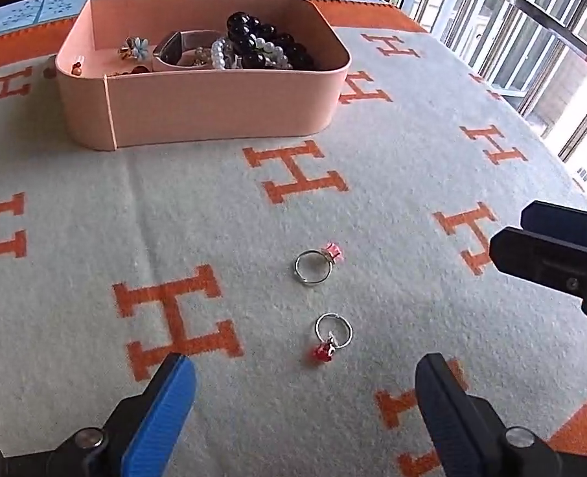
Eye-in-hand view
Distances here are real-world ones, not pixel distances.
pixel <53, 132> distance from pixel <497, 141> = 12.9 inches
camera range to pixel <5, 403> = 4.8 inches
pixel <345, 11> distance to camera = 15.7 inches
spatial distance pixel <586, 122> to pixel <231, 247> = 24.5 inches
